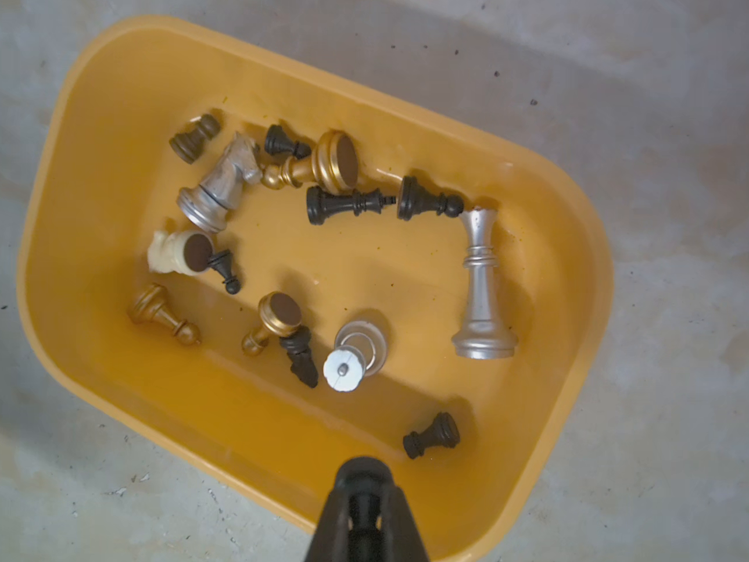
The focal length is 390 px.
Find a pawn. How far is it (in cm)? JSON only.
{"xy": [441, 433], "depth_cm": 20.1}
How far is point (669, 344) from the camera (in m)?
0.193
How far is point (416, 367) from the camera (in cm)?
21.6
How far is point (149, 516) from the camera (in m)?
0.261
